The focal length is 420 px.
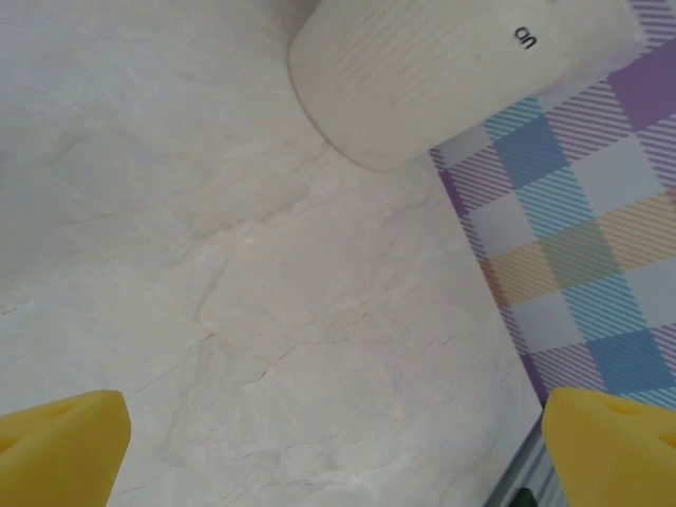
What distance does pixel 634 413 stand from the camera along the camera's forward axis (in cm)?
7.6

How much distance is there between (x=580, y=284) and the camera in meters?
0.64

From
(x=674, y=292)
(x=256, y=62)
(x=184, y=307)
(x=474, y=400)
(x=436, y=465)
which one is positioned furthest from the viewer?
(x=674, y=292)

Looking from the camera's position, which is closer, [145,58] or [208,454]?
[208,454]

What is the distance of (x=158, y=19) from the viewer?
1.288 ft

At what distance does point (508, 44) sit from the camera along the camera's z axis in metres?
0.37

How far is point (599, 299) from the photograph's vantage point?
621 mm

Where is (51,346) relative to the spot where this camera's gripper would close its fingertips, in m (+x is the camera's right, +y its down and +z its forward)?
(-0.167, 0.019, 0.151)

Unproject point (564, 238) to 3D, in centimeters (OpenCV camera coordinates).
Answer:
(36.1, -2.6, 63.9)

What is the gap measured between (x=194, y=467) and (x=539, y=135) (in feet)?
2.10

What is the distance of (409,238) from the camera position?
1.806 ft

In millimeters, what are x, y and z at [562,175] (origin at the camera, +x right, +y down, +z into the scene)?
(351, -120, 626)

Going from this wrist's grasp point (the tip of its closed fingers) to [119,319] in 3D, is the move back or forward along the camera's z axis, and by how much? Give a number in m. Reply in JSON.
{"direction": "forward", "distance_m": 0.182}

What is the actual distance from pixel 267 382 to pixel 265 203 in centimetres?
16.7

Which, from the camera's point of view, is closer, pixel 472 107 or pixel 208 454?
pixel 208 454

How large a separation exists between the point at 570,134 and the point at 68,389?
0.68 m

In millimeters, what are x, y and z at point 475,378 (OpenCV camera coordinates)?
(186, 160, 535)

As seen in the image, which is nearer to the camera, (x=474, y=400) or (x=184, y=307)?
(x=184, y=307)

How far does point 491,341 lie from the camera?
599mm

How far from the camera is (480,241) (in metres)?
0.73

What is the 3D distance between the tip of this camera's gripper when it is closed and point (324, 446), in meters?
0.28

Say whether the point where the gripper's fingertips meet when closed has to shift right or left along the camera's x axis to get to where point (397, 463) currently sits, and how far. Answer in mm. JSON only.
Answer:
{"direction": "right", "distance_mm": 62}

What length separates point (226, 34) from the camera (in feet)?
1.48

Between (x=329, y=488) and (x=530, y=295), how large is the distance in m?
0.50

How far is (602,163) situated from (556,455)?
63.0 cm

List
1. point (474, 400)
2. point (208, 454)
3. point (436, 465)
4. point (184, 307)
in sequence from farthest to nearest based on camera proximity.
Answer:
point (474, 400), point (436, 465), point (184, 307), point (208, 454)

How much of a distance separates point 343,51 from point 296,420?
1.196ft
